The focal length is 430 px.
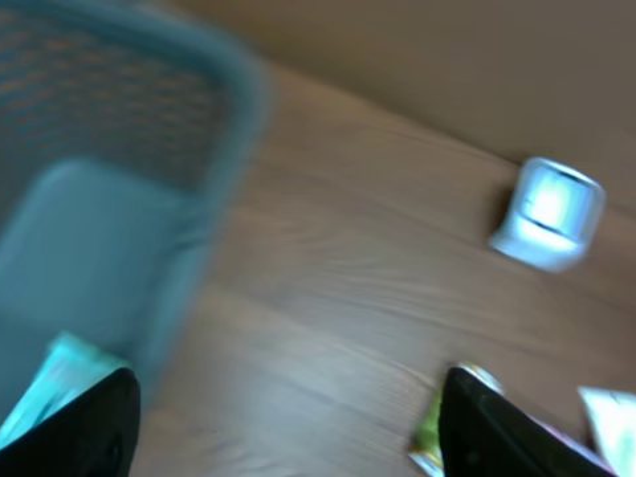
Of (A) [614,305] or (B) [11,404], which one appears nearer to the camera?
(B) [11,404]

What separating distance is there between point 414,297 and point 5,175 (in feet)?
1.750

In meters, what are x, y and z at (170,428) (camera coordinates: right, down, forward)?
(-0.169, 0.218, 0.476)

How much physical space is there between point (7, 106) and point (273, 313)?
37.8 centimetres

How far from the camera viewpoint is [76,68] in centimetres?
37.6

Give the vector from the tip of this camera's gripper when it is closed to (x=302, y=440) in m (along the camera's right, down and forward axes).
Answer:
(-0.010, 0.204, 0.410)

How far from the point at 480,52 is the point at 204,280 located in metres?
0.468

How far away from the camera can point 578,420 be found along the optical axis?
590 mm

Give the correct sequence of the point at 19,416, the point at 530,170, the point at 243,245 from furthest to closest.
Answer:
the point at 530,170, the point at 243,245, the point at 19,416

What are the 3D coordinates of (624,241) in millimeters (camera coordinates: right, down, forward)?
(479, 5, 709)

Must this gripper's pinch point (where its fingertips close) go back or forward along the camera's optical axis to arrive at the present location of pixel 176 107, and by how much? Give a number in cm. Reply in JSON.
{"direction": "forward", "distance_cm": 29.8}

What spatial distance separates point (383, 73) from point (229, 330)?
1.443ft

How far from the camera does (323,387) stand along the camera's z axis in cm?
53.1

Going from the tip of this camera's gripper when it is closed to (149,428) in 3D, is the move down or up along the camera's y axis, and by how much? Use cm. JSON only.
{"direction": "down", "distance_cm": 18.2}

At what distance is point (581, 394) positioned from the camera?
1.981ft

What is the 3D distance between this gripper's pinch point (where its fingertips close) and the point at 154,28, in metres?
0.321

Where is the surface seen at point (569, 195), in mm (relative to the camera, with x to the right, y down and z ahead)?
(341, -59, 614)

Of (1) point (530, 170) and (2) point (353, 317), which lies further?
(1) point (530, 170)

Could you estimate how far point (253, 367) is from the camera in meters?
0.520

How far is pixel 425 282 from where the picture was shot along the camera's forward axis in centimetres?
61.0

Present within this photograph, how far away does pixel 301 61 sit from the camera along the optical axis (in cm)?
68.7

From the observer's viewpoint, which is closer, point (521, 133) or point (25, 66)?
point (25, 66)

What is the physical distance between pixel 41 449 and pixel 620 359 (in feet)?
2.472

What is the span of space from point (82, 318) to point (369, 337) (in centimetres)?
34.9

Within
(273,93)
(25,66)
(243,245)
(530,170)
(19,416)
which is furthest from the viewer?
(273,93)

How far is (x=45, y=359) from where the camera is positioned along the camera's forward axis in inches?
17.53

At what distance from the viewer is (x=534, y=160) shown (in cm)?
62.5
